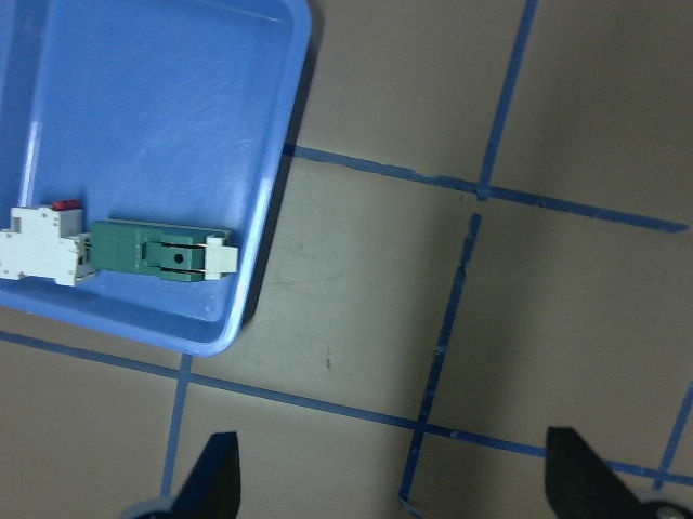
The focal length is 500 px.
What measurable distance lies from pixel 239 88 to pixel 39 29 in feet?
0.615

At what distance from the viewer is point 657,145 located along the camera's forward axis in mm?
435

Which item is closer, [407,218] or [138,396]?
[407,218]

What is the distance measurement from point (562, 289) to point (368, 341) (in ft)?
0.610

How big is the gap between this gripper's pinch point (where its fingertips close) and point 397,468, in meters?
0.377

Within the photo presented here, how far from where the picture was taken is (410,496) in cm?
50.9

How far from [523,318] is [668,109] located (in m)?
0.218

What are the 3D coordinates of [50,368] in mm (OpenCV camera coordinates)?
(-302, 108, 507)

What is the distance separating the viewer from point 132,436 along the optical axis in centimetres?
51.5

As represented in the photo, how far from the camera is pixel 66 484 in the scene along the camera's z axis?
0.530 m

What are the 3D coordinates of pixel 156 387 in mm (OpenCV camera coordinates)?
(-194, 127, 504)

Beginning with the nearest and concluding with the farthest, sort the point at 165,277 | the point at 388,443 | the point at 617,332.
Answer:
1. the point at 165,277
2. the point at 617,332
3. the point at 388,443

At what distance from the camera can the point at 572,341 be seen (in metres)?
0.471

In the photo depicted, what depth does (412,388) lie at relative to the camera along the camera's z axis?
19.22 inches

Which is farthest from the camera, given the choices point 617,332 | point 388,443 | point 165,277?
point 388,443

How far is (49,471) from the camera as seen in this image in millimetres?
528

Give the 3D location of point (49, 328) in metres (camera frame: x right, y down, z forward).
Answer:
(-0.299, 0.067, 0.500)

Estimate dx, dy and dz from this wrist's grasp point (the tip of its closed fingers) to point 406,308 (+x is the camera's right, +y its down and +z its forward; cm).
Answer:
(4.2, -1.3, 31.4)

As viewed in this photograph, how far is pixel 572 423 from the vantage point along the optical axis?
485mm

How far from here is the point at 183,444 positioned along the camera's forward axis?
51.4cm

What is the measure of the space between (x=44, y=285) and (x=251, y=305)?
19.7cm

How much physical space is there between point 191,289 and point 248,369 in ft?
0.316

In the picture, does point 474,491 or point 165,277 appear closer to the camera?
point 165,277

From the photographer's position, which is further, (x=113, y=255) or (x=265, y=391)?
(x=265, y=391)

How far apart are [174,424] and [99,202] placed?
232 millimetres

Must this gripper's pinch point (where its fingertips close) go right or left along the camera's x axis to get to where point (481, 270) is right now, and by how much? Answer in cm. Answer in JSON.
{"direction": "right", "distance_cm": 10.9}

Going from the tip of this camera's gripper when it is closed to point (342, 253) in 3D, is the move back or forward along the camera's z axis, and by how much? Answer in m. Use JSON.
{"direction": "forward", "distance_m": 0.308}
